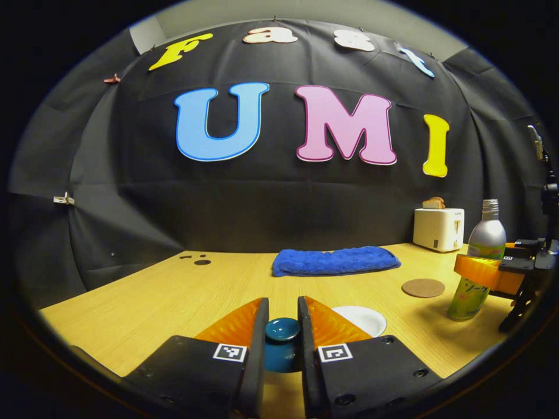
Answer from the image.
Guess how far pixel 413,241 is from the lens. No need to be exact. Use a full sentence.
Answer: The depth at pixel 413,241 is 616 millimeters.
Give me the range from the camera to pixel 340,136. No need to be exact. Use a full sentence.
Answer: The distance from the camera to pixel 340,136 is 541 millimeters.
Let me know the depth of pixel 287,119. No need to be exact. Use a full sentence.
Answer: Along the camera's viewing axis, pixel 287,119 is 537 millimeters out.
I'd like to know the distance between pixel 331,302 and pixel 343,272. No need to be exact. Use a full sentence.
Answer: The distance of pixel 331,302 from pixel 343,272 is about 150 millimeters.
